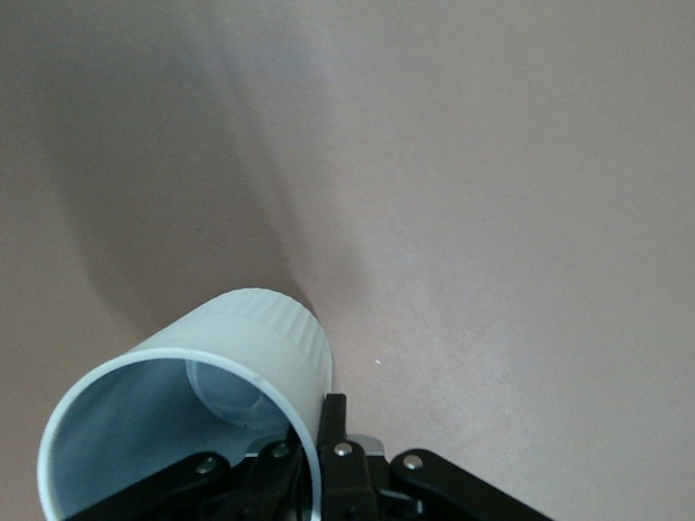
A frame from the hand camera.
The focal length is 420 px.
Camera distance of the cup at pixel (x=206, y=401)?
Answer: 202 mm
For the spot at (x=550, y=339) and the spot at (x=270, y=308), which is farther from the camera?
Answer: the spot at (x=550, y=339)
What is the true 3D distance from the cup at pixel (x=206, y=401) to the spot at (x=270, y=308)?
Answer: 62 mm
I want to know how far the spot at (x=39, y=71) is from the camera.
Answer: 195 mm
At what distance from the camera does the spot at (x=661, y=25) appear?
Answer: 203 mm
I'd like the distance from the camera to the spot at (x=153, y=211).
Answer: 205 mm
What's the depth to the spot at (x=495, y=443)?
Answer: 228 mm
